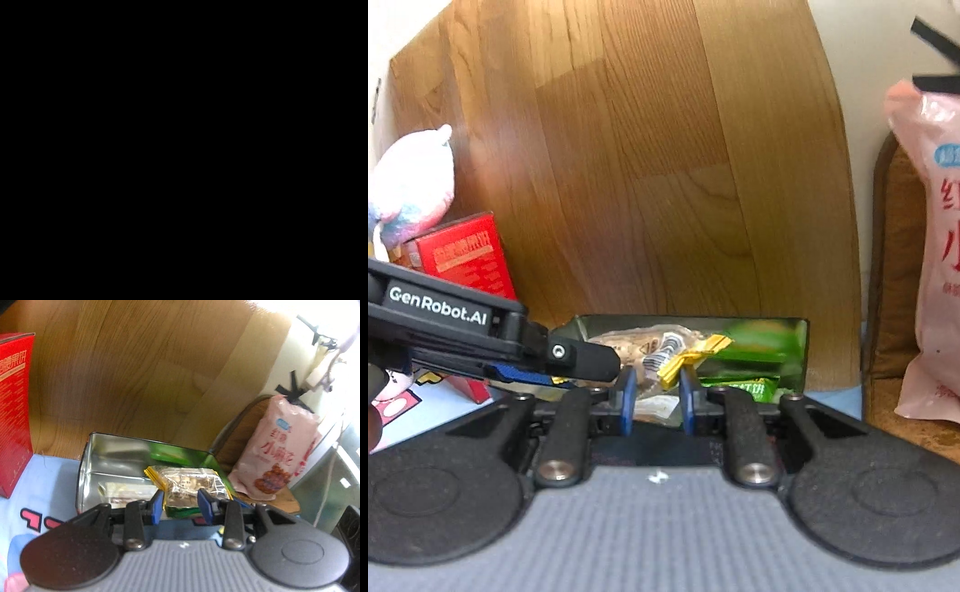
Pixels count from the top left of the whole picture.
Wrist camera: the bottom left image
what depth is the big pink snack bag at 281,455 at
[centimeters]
31.4 cm
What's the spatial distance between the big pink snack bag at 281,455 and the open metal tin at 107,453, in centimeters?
32.9 cm
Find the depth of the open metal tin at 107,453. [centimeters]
22.5 cm
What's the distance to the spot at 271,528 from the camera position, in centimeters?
6.5 cm
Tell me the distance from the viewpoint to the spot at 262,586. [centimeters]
3.5 cm
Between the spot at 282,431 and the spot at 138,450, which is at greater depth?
the spot at 282,431
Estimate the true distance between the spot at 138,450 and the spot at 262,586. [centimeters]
23.2 cm
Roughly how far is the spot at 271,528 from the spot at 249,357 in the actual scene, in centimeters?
24.6 cm
